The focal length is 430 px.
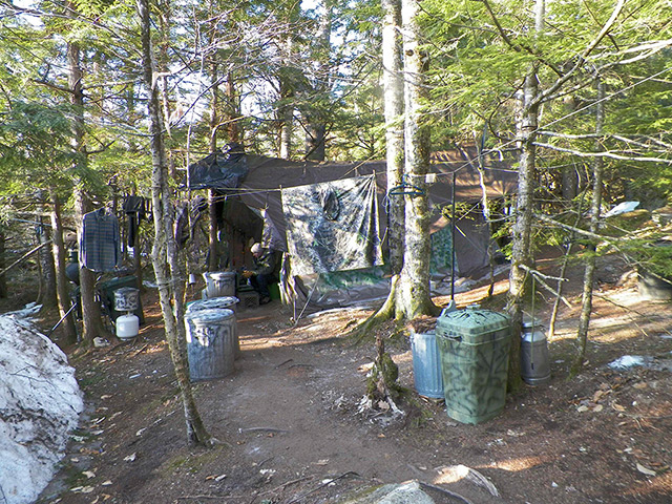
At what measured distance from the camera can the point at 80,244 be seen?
8125 mm

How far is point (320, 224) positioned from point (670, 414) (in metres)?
6.27

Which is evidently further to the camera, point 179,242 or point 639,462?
point 179,242

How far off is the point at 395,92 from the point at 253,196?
366cm

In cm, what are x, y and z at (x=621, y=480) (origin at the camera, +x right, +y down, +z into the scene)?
(211, 169, 320)

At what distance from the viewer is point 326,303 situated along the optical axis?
971cm

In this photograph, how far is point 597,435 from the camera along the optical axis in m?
3.75

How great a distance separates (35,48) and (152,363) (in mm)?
6205

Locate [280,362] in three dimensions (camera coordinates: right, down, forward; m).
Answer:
(-0.88, 1.76, 6.87)

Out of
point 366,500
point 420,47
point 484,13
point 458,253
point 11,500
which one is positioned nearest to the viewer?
point 366,500

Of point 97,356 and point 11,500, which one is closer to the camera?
point 11,500

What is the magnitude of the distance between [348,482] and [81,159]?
6.78m

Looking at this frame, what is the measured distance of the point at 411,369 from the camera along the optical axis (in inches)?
226

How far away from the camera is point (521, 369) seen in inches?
186

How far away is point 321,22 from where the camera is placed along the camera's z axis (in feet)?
44.4

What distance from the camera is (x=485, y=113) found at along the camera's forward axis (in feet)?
19.5

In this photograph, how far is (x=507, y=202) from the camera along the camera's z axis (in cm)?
716

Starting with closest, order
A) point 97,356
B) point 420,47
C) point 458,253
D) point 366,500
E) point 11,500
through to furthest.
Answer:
point 366,500 → point 11,500 → point 420,47 → point 97,356 → point 458,253

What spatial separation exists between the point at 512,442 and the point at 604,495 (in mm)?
851

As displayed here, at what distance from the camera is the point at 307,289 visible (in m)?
9.84

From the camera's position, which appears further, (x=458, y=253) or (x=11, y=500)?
(x=458, y=253)

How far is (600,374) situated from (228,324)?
4684mm

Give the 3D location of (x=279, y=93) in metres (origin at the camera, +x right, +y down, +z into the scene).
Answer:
(-1.68, -4.74, 12.94)
